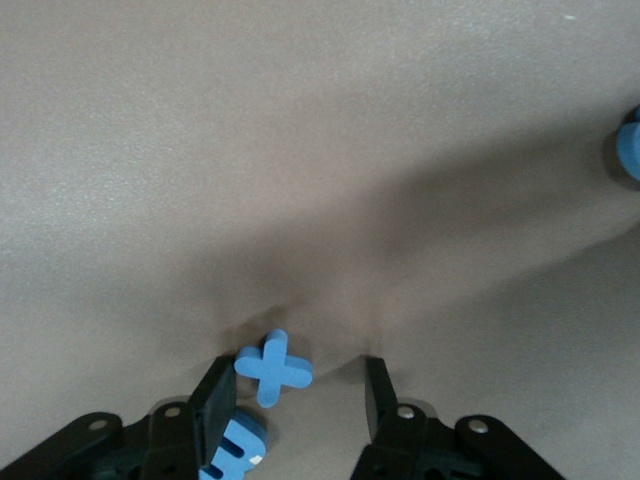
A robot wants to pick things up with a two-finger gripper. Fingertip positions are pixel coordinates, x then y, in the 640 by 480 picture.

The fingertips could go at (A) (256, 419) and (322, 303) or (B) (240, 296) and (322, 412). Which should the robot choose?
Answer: B

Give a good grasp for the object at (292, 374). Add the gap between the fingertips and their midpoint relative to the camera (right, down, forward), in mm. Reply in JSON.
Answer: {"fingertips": [[218, 294], [321, 427]], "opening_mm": 70, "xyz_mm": [-20, 47, 152]}

